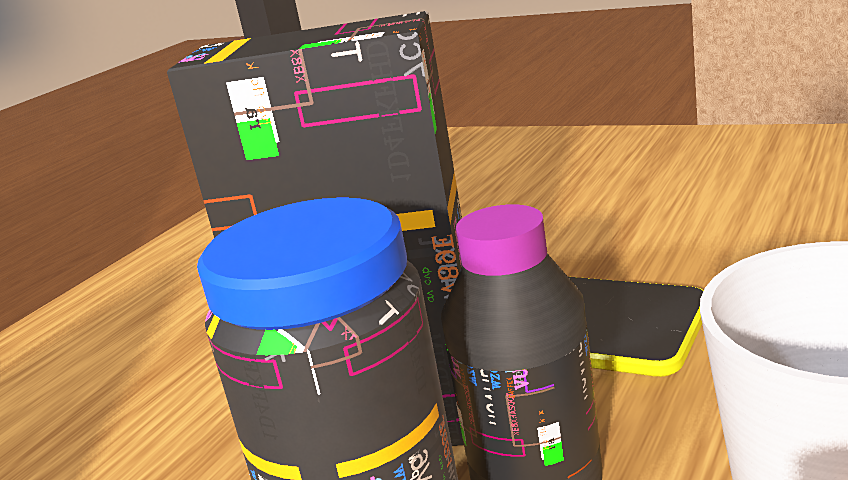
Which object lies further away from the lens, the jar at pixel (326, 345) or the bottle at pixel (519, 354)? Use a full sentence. Given the jar at pixel (326, 345) and the bottle at pixel (519, 354), the farther one from the lens is the bottle.
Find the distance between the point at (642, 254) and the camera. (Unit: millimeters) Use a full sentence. Seen from the camera, the point at (642, 254) lies at a depth of 509 millimetres.
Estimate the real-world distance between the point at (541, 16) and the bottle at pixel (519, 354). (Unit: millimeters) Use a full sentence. Measured in 3D, the distance from the point at (541, 16) to the bottle at pixel (519, 354) is 4574 millimetres.
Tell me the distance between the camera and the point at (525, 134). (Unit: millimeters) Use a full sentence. The depth of the point at (525, 134) is 743 millimetres.
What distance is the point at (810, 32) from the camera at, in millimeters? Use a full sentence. In camera coordinates, the point at (810, 32) has a depth of 1887 millimetres.
